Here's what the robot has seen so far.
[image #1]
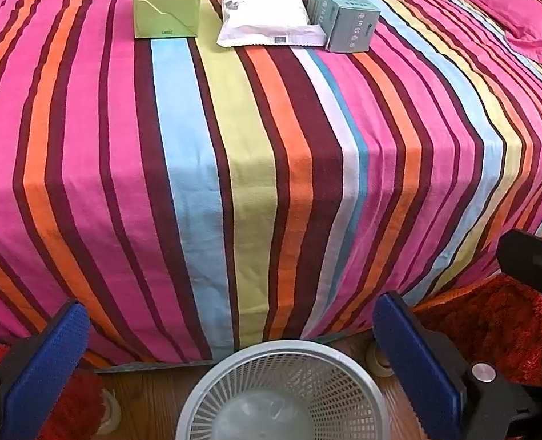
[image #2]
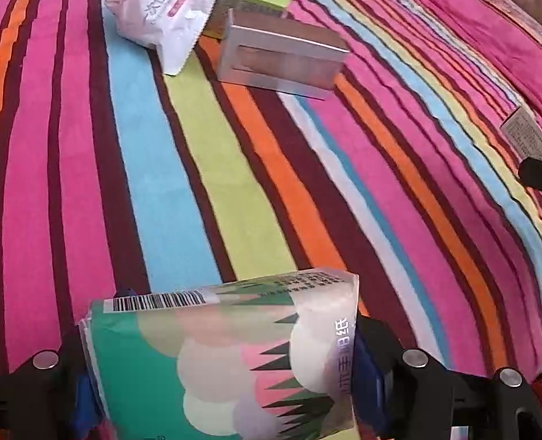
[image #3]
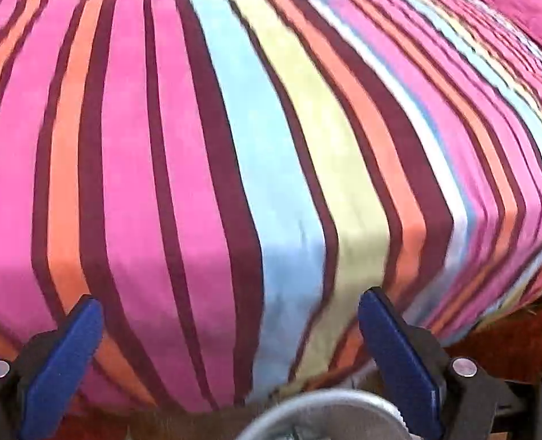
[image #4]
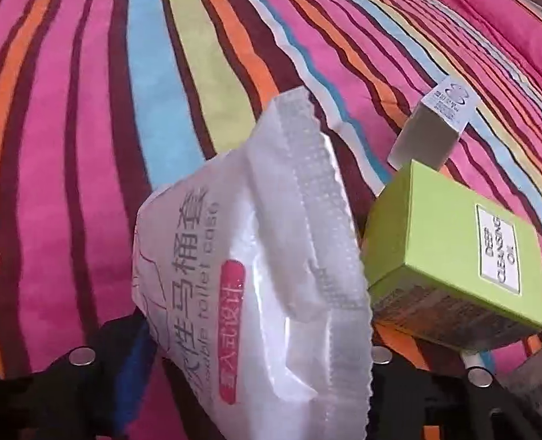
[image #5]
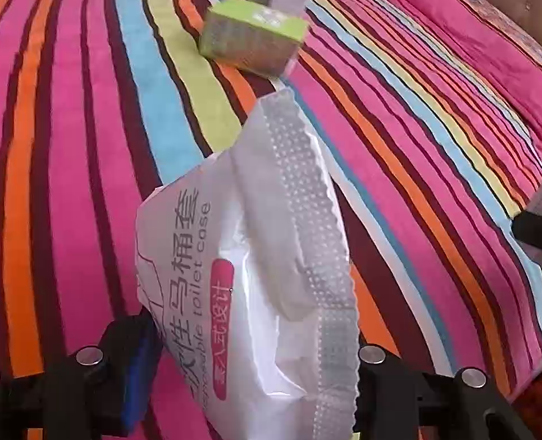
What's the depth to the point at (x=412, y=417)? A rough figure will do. 6 centimeters
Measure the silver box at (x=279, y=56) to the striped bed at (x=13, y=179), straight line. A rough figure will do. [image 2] 18 centimeters
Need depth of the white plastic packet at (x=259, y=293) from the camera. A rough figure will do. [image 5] 7 centimeters
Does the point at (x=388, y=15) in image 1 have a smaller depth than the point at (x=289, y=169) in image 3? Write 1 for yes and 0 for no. 0
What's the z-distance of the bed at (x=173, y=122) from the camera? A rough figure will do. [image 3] 17 centimeters
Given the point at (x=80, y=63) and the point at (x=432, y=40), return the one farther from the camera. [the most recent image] The point at (x=432, y=40)
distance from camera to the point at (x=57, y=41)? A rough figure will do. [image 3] 20 centimeters
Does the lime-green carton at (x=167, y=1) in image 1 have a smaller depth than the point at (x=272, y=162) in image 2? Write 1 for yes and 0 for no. 0
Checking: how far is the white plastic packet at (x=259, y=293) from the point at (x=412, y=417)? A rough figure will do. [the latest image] 4 centimeters
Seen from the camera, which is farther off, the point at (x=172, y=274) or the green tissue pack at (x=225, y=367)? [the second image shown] The point at (x=172, y=274)
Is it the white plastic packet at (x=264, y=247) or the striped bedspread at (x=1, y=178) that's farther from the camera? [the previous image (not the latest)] The striped bedspread
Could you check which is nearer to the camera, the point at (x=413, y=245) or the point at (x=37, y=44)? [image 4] The point at (x=413, y=245)
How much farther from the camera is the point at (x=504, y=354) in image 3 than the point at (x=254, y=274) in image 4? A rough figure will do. 28 centimeters
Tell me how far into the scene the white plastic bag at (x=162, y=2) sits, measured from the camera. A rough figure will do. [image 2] 20 centimeters
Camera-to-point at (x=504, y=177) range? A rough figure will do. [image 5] 34 centimeters
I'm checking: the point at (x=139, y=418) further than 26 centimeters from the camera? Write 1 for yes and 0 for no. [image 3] 1
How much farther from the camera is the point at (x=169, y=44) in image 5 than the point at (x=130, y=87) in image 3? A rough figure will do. 11 centimeters
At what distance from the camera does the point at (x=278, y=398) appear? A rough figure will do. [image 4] 6 centimeters
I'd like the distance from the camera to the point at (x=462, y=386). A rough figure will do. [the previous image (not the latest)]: 7 centimeters
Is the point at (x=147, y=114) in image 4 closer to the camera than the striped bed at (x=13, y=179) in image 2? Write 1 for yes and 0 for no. 0
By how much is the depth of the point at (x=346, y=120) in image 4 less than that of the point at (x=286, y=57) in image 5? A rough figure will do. 5 centimeters
